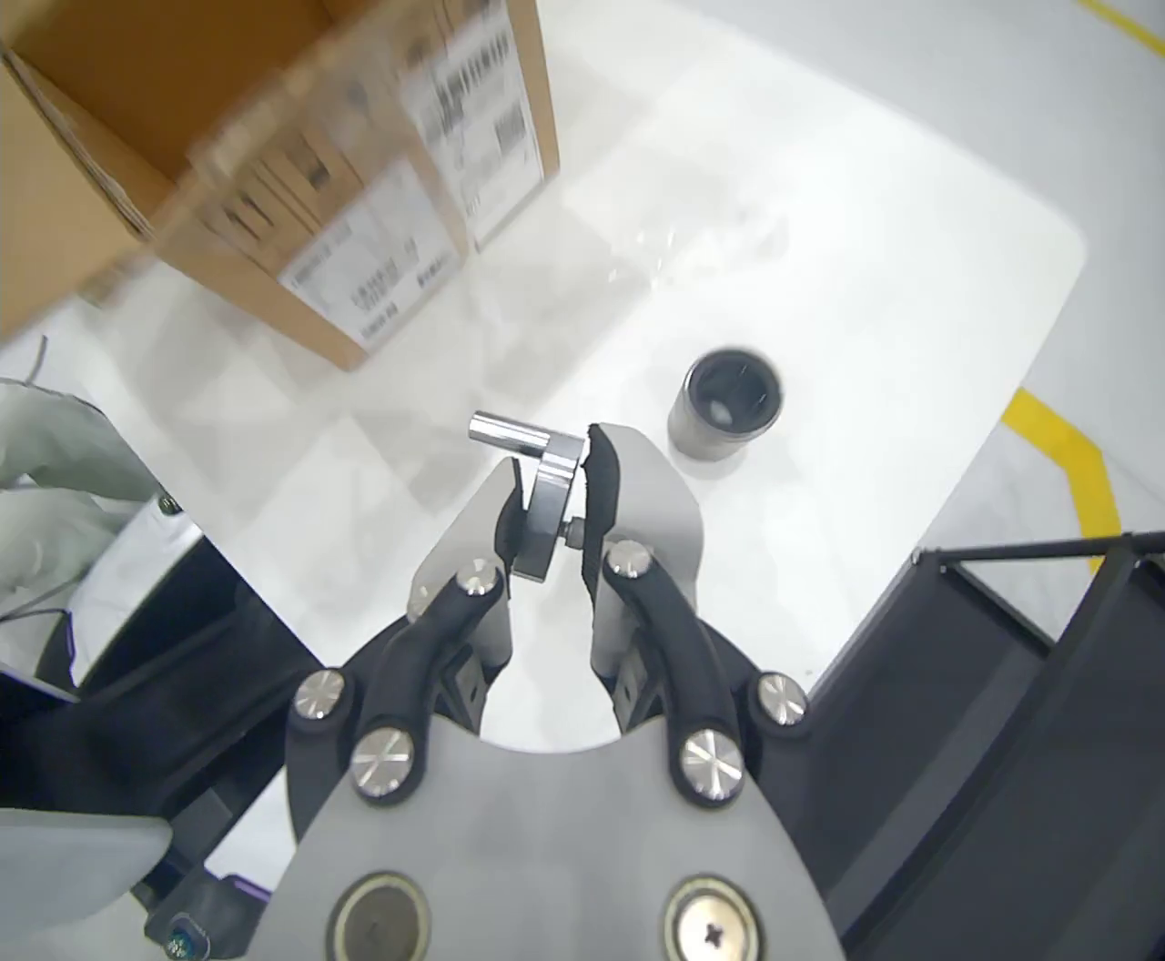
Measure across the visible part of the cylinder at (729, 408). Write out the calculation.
Actual size ≈ 5.0 cm
Edge pixels: (681, 385), (769, 428)
Size in the image = √((769 - 681)² + (428 - 385)²) = 98 px
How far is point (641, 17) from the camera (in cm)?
34.6
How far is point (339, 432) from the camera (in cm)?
32.8
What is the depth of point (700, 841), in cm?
5.1
